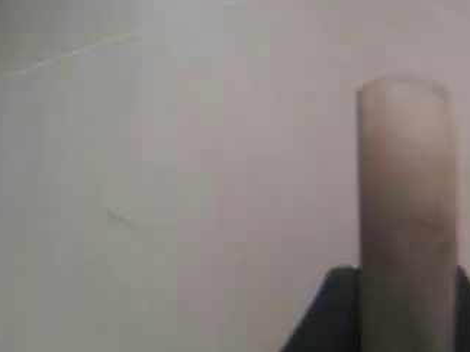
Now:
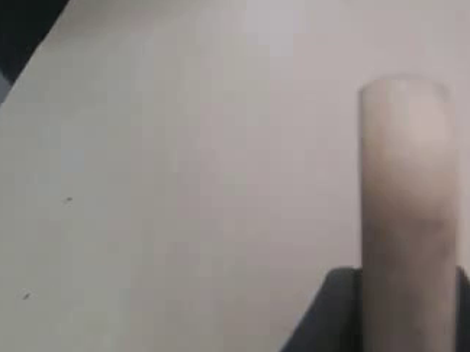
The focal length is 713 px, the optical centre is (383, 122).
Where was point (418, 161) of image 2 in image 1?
moved
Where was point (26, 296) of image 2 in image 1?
out of view
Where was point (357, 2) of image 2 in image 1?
[111, 56]
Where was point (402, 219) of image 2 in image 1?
moved
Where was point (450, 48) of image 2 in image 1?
[170, 105]
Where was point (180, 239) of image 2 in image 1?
out of view
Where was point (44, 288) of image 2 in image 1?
out of view
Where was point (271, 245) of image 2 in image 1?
out of view
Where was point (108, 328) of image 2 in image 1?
out of view
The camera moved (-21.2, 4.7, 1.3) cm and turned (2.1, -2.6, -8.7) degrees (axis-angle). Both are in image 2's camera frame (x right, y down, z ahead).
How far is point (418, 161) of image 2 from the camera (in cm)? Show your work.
In image 1: it moved, so can't triangulate
Estimated depth ≈ 7.9 cm
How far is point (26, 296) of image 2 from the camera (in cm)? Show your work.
In image 1: out of view, so can't triangulate
Estimated depth ≈ 39.8 cm
